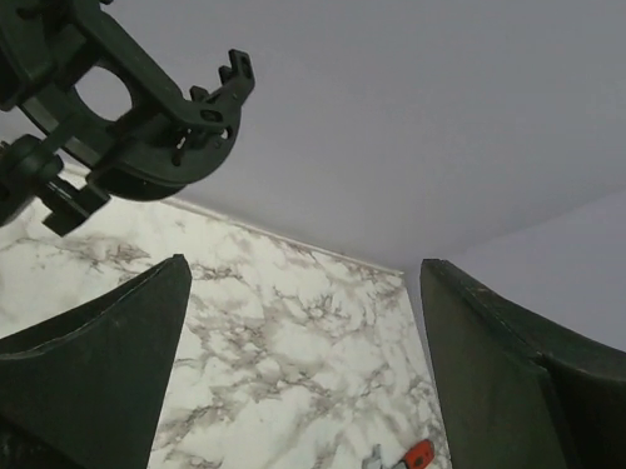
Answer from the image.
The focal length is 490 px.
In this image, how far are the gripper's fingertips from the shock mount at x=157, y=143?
about 8.5 cm
